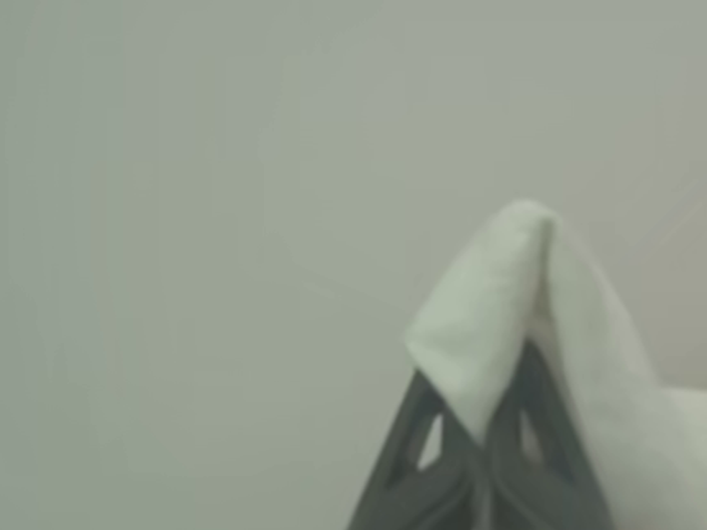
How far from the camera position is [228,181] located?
0.427 m

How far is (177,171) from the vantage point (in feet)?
1.393

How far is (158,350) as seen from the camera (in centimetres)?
41.9

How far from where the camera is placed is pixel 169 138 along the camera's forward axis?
16.69 inches

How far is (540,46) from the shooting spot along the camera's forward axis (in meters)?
0.444

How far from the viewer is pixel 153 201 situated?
42.2 centimetres

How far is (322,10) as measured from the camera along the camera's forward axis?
0.434 metres

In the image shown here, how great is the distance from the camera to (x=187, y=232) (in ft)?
1.385
